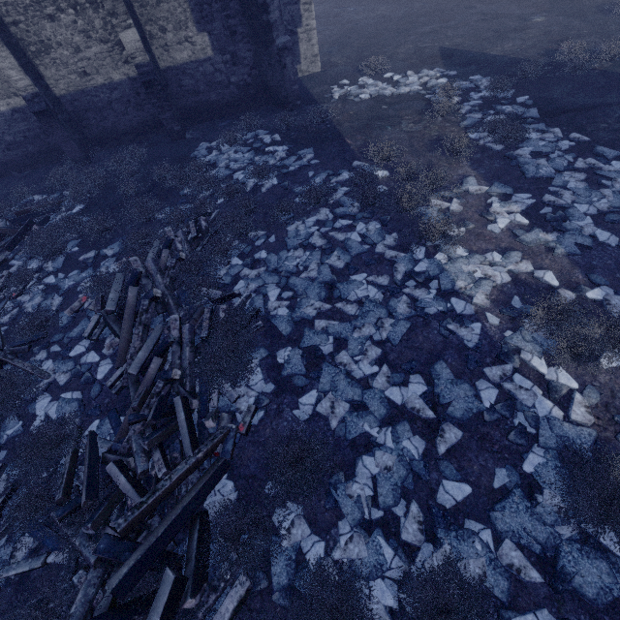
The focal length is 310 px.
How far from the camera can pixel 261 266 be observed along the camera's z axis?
7926 millimetres

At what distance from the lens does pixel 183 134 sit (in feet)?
43.5

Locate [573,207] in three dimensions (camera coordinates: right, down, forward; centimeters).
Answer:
(615, -238, 722)

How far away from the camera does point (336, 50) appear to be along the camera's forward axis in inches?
668

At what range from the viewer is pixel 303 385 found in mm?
5789

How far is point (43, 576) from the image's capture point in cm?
471

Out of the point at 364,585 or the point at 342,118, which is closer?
the point at 364,585

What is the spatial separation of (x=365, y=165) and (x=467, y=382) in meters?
6.99

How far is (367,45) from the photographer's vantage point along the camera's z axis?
16688 mm

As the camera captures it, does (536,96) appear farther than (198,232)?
Yes

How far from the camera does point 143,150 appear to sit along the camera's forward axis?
503 inches

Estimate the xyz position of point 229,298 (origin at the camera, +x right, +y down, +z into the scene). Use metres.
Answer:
(-1.89, -0.26, 7.24)

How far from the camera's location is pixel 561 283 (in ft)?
20.4

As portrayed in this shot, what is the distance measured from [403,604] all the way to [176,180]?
12.2m

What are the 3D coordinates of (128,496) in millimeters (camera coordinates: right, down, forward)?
(-2852, 2928, 4867)

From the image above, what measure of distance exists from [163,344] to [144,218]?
217 inches

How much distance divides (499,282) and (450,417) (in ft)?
10.3

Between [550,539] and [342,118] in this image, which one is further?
[342,118]

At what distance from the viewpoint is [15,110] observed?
40.9 ft

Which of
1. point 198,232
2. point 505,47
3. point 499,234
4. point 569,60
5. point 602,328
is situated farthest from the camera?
point 505,47

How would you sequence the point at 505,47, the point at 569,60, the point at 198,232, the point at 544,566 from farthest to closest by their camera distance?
the point at 505,47
the point at 569,60
the point at 198,232
the point at 544,566

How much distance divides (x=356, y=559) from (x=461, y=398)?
112 inches

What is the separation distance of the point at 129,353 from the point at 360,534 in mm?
5504
